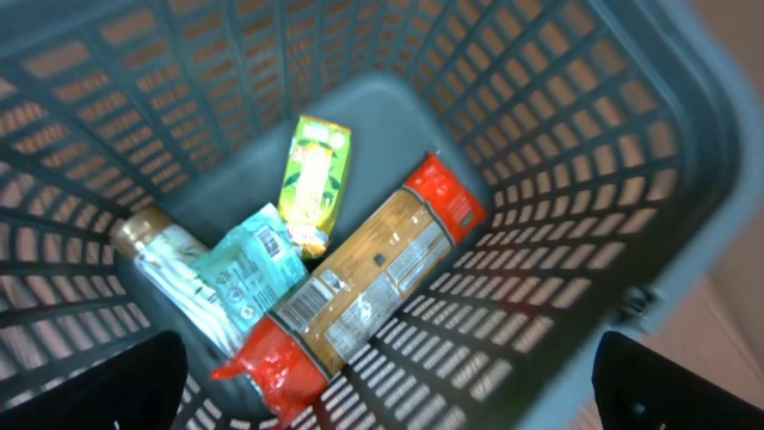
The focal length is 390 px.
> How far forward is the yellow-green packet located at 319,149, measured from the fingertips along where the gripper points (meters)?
0.30 m.
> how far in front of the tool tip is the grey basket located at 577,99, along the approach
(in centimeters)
25 cm.
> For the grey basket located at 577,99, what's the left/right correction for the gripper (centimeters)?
16 cm right.
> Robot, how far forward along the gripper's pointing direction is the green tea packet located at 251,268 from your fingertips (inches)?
8 in.
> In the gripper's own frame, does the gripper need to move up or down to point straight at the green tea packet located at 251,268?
Down.
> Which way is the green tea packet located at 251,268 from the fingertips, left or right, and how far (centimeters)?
11 cm left.
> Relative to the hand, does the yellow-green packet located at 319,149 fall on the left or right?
Left.
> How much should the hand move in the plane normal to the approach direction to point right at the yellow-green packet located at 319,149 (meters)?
0.06 m left, 0.04 m down.
